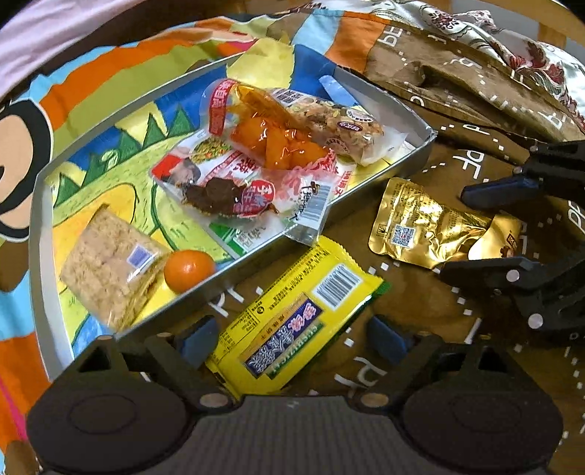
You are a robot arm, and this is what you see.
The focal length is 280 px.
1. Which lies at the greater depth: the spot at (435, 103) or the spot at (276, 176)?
spot at (435, 103)
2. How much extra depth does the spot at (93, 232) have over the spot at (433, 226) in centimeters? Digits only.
3.2
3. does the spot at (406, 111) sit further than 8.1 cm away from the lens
Yes.
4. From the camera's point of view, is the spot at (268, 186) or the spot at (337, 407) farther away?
spot at (268, 186)
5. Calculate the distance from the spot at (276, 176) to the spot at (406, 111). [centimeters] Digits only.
12.7
